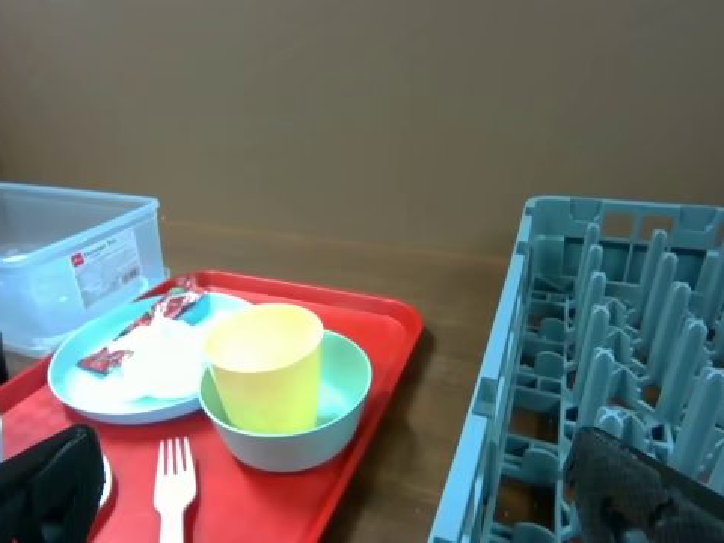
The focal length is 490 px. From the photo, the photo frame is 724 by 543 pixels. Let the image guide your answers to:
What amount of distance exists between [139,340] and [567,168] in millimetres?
474

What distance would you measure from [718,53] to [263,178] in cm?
52.7

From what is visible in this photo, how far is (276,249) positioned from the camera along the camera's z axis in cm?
65.8

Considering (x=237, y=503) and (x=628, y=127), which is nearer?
(x=237, y=503)

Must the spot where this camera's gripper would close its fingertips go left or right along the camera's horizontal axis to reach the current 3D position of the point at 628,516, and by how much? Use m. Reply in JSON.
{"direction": "right", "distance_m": 0.048}

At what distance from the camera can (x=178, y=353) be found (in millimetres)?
408

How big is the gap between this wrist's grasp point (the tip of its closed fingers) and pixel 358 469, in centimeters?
24.8

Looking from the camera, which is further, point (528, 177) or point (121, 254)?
point (528, 177)

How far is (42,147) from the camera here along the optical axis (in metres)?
0.826

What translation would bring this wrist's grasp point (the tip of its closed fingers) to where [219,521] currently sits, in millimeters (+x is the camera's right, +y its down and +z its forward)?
(-80, 114, 190)

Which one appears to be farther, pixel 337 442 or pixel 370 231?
pixel 370 231

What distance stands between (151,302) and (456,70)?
1.357 ft

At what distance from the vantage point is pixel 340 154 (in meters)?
0.636

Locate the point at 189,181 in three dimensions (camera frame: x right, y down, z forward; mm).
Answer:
(-268, -139, 743)

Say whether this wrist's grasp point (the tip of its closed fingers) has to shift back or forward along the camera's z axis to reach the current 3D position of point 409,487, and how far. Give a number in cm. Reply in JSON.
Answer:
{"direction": "forward", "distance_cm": 21.6}

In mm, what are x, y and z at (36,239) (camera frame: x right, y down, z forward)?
(-448, -45, 647)

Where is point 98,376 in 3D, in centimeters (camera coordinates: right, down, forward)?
(-22.7, 9.0, 40.8)

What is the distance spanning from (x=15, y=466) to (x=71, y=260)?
427 millimetres

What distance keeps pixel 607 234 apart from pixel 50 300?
541 millimetres

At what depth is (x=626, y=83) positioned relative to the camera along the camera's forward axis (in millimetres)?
497

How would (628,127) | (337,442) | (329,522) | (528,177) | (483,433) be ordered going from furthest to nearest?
(528,177), (628,127), (337,442), (329,522), (483,433)

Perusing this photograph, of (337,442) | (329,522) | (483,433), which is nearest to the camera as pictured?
(483,433)

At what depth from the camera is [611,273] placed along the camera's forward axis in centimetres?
51.2

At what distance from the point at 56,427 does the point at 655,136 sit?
0.605m

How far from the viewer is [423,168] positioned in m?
0.606

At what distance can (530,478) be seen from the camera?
30.0 centimetres

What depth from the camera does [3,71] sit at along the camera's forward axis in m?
0.786
